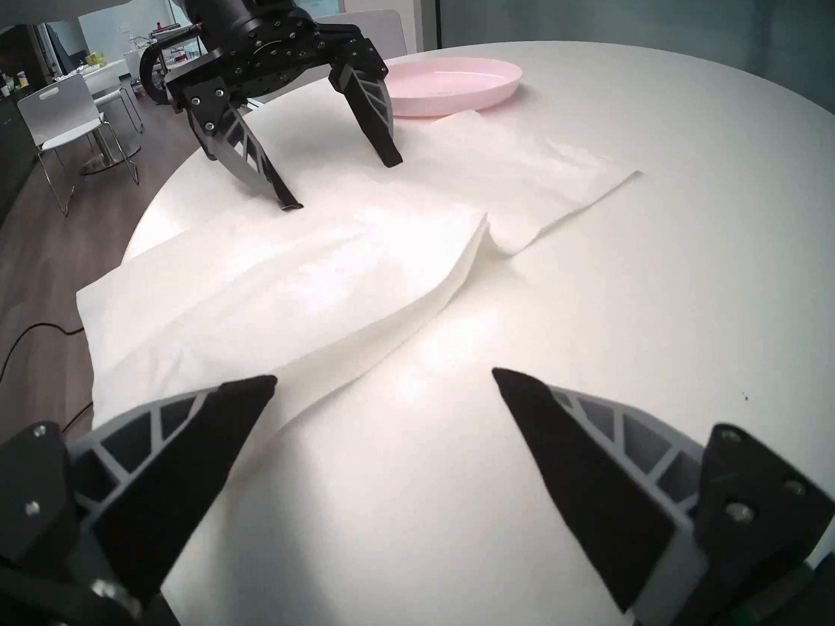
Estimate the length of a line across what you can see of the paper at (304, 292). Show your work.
True span ≈ 20.1 cm
Opposite edges: (93, 400), (471, 208)
Span in the image = √((471 − 93)² + (400 − 208)²) = 424 px
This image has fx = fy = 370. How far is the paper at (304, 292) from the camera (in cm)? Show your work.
Distance = focal length × true span / span in the image = 370 × 20.1 / 424 = 17.5 cm
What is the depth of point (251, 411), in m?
0.10
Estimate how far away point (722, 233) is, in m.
0.17
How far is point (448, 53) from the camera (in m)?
0.58
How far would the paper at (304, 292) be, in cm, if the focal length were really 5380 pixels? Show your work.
Distance = focal length × true span / span in the image = 5380 × 20.1 / 424 = 255.0 cm
